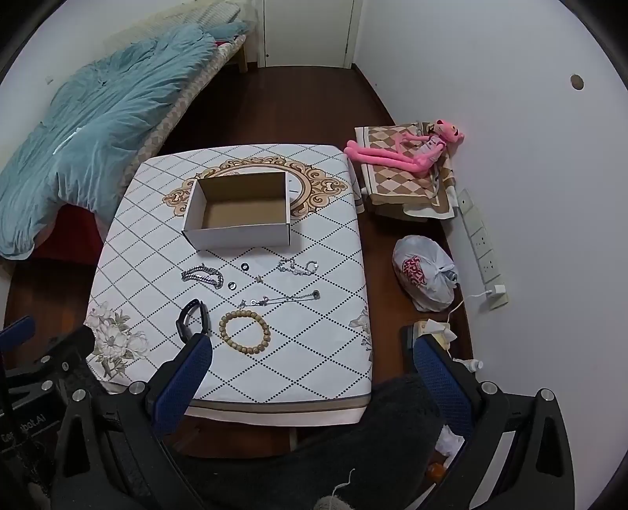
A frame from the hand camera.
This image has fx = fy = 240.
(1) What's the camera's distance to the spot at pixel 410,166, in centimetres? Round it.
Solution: 85
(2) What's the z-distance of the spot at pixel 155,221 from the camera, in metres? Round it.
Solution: 0.44
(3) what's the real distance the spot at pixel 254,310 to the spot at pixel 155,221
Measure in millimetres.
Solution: 307
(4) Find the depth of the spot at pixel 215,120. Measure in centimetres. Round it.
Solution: 130
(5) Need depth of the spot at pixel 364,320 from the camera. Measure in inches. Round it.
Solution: 15
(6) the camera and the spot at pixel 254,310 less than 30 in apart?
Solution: Yes
